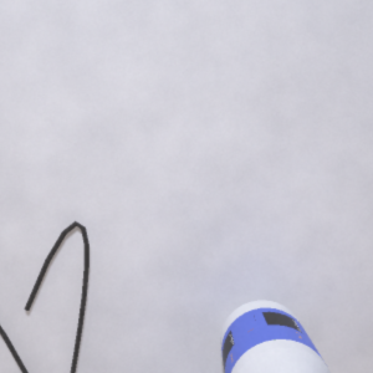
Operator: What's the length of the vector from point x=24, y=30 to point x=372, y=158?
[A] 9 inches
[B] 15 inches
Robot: [A] 9 inches
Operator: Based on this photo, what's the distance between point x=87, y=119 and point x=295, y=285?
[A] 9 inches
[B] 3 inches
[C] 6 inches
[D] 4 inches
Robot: [C] 6 inches
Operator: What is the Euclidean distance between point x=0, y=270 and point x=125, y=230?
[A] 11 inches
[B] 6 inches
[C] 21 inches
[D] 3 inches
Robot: [D] 3 inches
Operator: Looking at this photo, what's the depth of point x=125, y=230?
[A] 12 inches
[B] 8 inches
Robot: [A] 12 inches
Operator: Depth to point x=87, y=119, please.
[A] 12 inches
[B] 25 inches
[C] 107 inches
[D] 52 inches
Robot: [A] 12 inches
